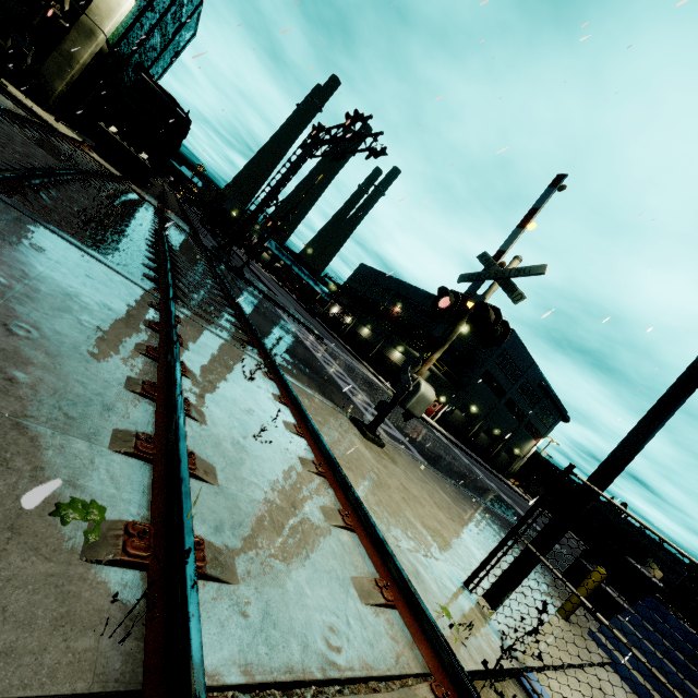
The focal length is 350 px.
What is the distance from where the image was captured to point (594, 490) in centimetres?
412

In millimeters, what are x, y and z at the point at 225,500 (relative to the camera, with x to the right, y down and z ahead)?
(-892, 1088, 2514)

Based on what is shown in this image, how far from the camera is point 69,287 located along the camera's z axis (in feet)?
11.6

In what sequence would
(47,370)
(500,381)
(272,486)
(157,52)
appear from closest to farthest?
(47,370), (272,486), (157,52), (500,381)

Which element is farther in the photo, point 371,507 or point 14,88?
point 14,88

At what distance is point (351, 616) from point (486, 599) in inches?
107

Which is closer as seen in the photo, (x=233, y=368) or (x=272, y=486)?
(x=272, y=486)

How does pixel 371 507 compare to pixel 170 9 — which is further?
pixel 170 9

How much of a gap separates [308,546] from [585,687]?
5143 millimetres

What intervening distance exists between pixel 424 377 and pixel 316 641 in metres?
6.36

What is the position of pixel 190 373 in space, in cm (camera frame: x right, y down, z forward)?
(-175, 27, 385)

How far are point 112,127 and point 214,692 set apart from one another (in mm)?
24532

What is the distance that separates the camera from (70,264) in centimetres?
405

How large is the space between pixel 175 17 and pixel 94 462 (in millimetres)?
39239

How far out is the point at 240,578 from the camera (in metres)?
2.03

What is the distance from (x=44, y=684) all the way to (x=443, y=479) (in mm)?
10519

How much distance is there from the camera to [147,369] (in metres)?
3.30

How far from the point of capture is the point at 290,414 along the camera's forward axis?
5211 mm

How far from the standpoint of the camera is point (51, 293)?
3191 mm

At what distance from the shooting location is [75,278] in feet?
12.6

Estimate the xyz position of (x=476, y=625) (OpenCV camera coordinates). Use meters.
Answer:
(1.36, 2.96, 3.73)

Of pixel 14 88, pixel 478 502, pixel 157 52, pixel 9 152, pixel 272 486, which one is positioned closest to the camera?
pixel 272 486

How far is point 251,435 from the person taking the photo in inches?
145
